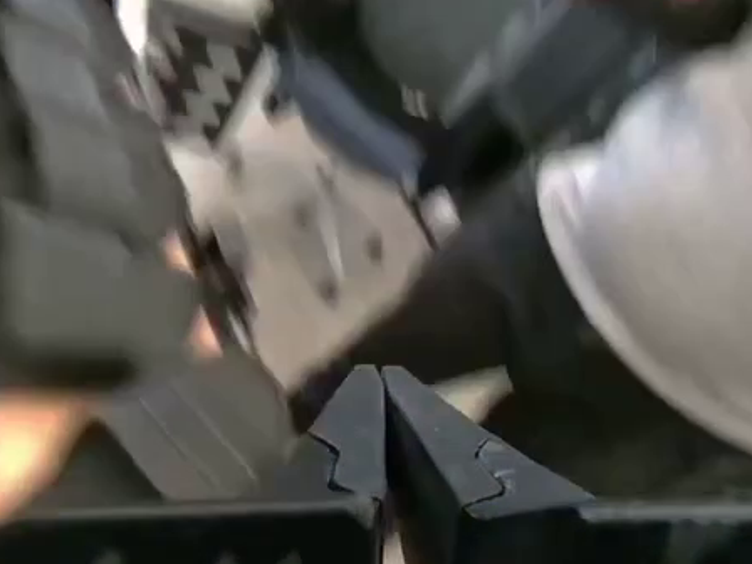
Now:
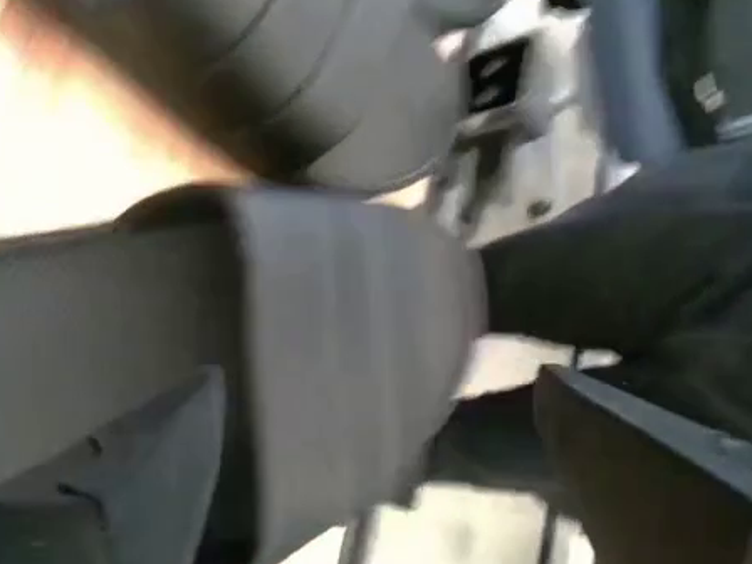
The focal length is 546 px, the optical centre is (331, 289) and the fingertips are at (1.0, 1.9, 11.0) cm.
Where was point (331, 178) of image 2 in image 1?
[145, 359]
